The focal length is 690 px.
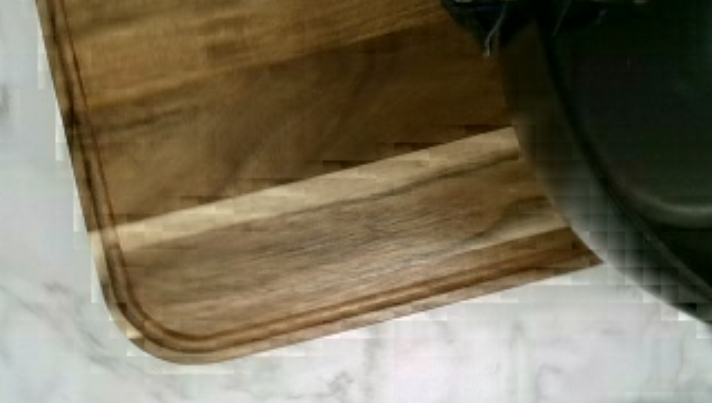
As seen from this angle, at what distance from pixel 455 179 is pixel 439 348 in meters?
0.099

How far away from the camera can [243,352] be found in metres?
0.391

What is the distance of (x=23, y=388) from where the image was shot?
0.402m

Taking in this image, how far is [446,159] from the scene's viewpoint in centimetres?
39.6

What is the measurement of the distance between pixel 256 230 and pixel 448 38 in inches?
6.24

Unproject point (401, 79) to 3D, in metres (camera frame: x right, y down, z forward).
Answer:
(0.027, -0.072, 0.400)

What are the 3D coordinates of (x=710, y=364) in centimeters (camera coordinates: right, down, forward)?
(20.7, 9.4, 39.9)

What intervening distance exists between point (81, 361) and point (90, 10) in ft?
0.668

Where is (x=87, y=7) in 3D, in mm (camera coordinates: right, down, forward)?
(-157, -114, 405)

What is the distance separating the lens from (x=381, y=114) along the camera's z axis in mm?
399

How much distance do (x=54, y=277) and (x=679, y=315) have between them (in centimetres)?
36.4

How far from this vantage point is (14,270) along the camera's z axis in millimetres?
406

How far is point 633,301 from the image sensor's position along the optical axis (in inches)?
15.84

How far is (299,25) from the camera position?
402 millimetres

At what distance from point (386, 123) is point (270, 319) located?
0.130m

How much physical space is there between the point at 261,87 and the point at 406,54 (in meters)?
0.087

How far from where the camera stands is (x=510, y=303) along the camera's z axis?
15.85 inches

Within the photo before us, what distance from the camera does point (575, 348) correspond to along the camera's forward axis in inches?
15.77
